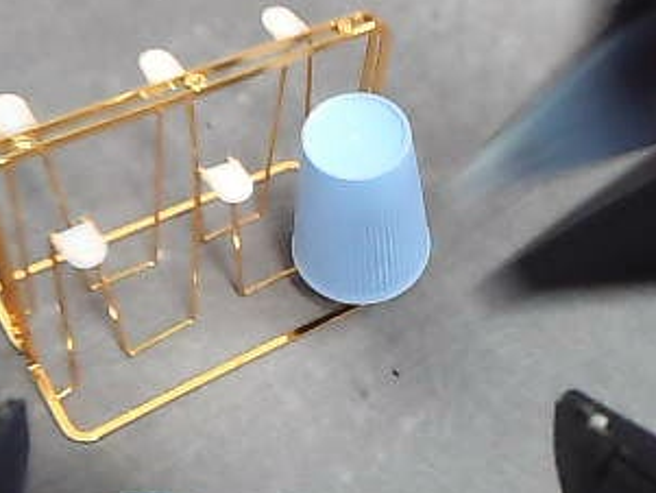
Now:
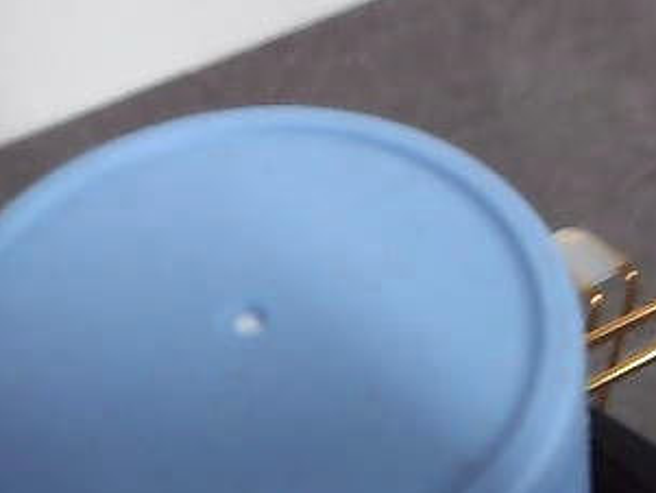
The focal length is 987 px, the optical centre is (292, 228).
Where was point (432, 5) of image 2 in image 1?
out of view
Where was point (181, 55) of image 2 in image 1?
out of view
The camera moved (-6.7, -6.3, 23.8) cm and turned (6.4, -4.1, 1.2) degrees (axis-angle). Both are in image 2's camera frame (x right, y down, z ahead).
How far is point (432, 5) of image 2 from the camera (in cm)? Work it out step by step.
Same point in image 1: out of view, so can't triangulate
Estimated depth ≈ 72.1 cm
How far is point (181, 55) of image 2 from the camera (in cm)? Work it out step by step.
Same point in image 1: out of view, so can't triangulate
Estimated depth ≈ 66.5 cm
